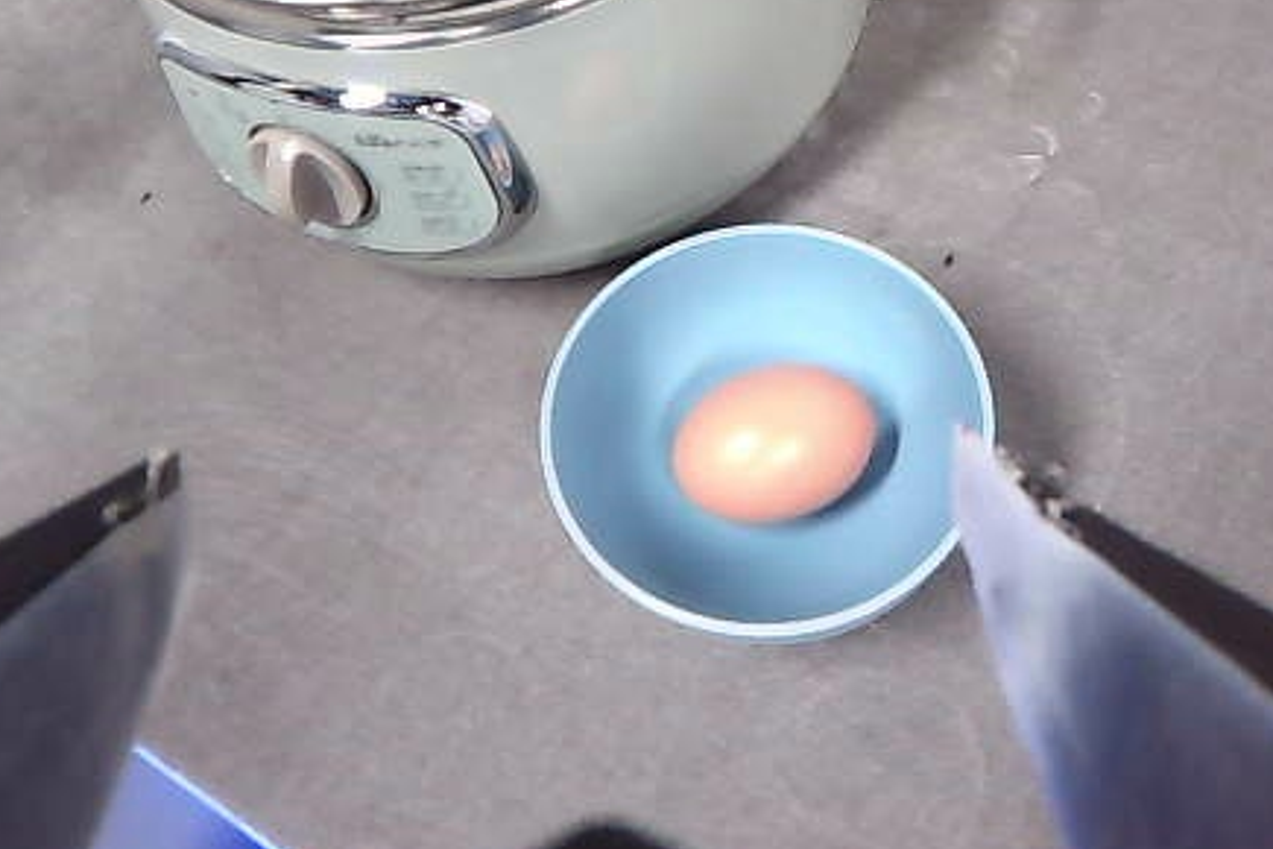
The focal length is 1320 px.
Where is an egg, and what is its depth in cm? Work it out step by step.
Position in the image: (774, 443)
Endpoints: (675, 468), (877, 417)
Size in pixels = √((877 - 675)² + (468 - 417)²) = 208 px
Actual size ≈ 5.9 cm
Distance from the camera = focal length × actual size / size in pixels = 1320 × 5.9 / 208 = 37.4 cm
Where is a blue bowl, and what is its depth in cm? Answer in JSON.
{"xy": [727, 303], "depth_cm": 39.6}
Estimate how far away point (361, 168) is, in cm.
37.4
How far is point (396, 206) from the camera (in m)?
0.39
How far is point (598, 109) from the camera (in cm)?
36.6
